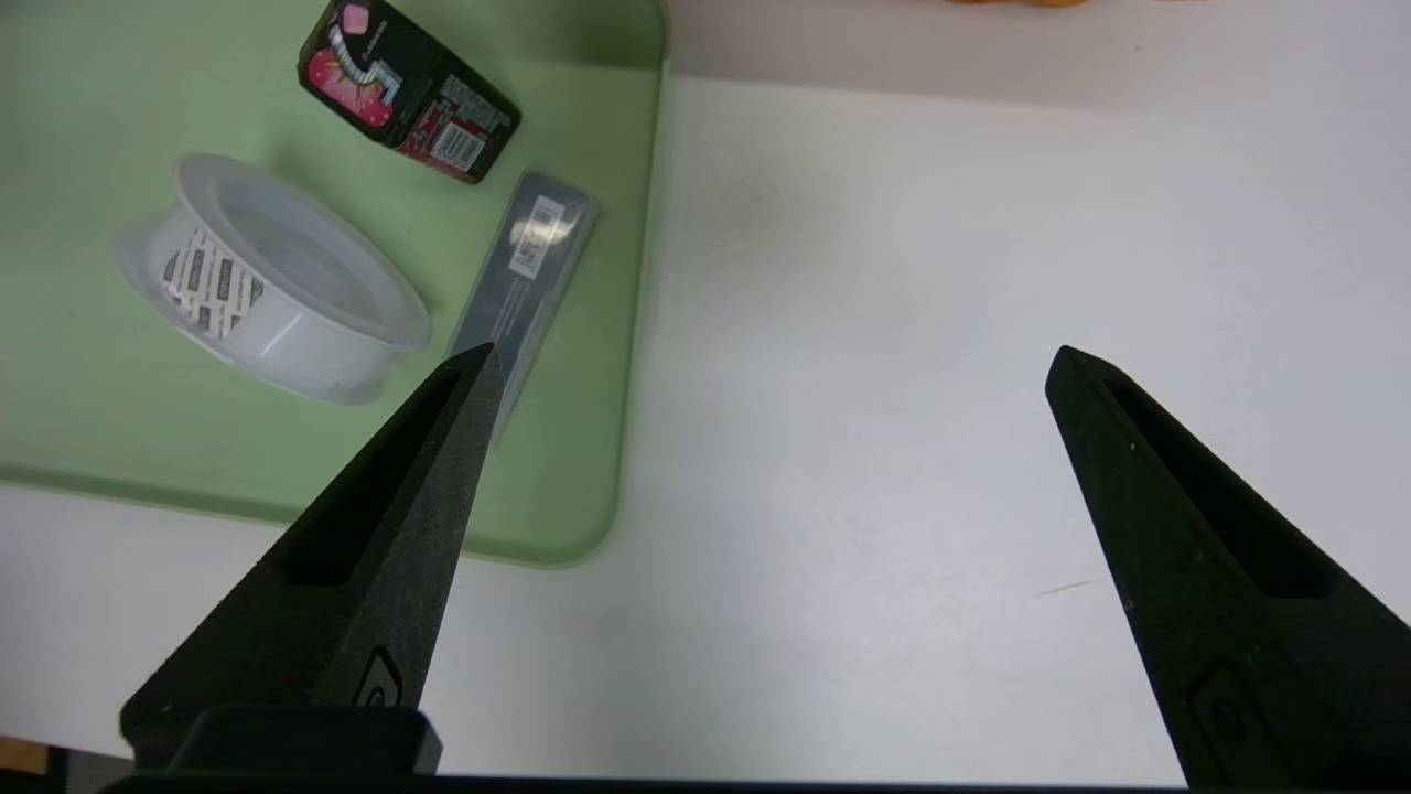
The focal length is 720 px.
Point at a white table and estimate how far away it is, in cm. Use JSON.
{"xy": [937, 275], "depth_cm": 31.1}
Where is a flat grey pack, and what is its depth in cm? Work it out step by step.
Position in the image: (527, 275)
Edge pixels: (473, 292), (549, 324)
Span in pixels = √((549 - 473)² + (324 - 292)²) = 82 px
Real span ≈ 3.6 cm
Depth = focal length · real span / span in pixels = 720 · 3.6 / 82 = 31.6 cm
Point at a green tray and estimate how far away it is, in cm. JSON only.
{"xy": [88, 431], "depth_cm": 35.5}
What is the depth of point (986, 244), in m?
0.308
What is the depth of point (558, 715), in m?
0.343
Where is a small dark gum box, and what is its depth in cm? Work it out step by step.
Position in the image: (409, 90)
Edge pixels: (371, 138), (442, 43)
Span in pixels = √((442 - 371)² + (138 - 43)²) = 119 px
Real span ≈ 4.1 cm
Depth = focal length · real span / span in pixels = 720 · 4.1 / 119 = 24.8 cm
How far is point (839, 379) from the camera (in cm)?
31.8
